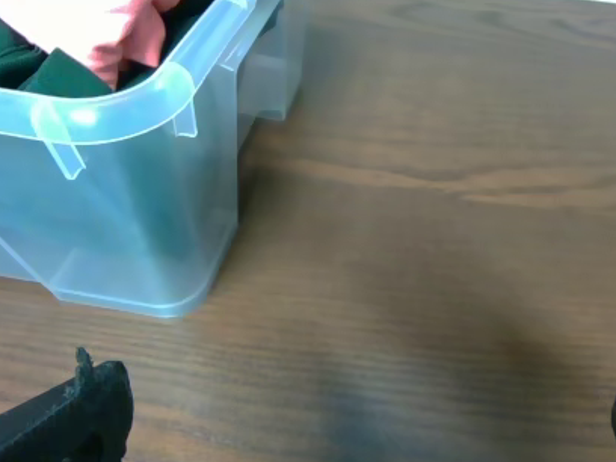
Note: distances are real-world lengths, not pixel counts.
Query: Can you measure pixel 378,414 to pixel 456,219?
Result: 132 millimeters
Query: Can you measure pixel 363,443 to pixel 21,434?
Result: 166 millimeters
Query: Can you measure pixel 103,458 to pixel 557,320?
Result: 229 millimeters
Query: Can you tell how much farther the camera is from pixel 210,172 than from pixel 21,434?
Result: 153 millimeters
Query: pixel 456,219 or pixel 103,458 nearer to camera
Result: pixel 103,458
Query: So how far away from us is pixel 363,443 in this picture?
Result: 212 millimeters
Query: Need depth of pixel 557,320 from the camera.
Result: 247 millimeters
